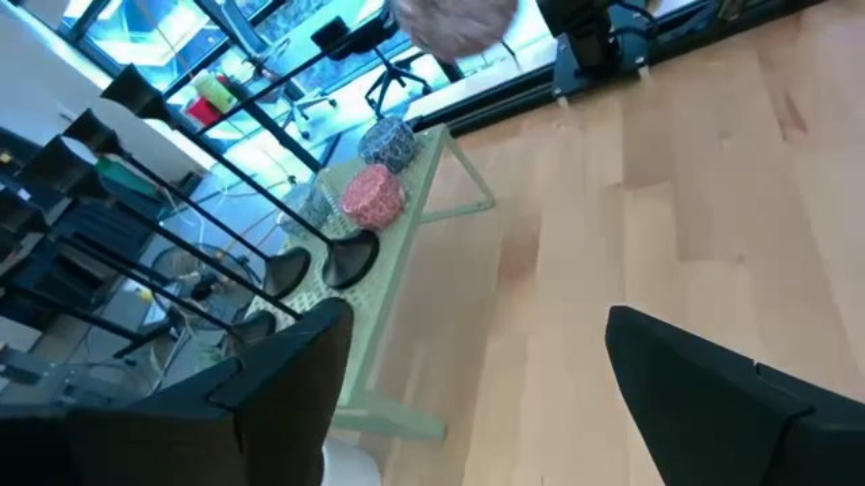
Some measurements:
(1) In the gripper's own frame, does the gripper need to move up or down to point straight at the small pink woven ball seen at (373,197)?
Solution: down
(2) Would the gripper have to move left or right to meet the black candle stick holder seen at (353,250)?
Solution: left
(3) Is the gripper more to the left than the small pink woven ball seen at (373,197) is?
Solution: no
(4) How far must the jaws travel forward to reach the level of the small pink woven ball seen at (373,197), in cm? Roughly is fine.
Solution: 31 centimetres
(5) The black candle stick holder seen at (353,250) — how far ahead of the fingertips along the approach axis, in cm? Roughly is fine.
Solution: 30 centimetres
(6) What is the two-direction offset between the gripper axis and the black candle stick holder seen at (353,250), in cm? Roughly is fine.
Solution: 9 centimetres left and 9 centimetres down
